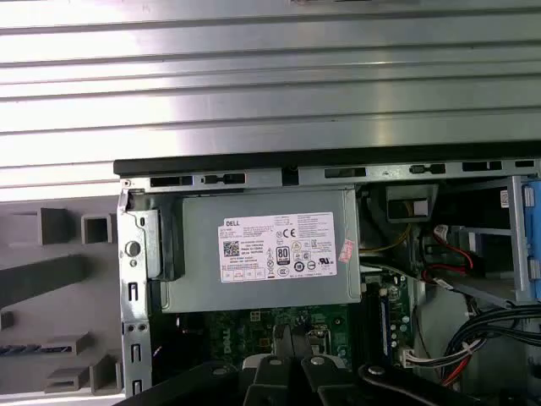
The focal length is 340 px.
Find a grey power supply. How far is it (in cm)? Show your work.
Pixel: (269, 249)
Endpoints: (184, 253), (358, 243)
Size in pixels = √((358 - 184)² + (253 - 243)²) = 174 px
Actual size ≈ 11.6 cm
Distance = focal length · actual size / size in pixels = 340 · 11.6 / 174 = 22.7 cm
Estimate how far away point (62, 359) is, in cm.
36.5
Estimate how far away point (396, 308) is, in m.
0.363
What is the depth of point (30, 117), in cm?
38.0
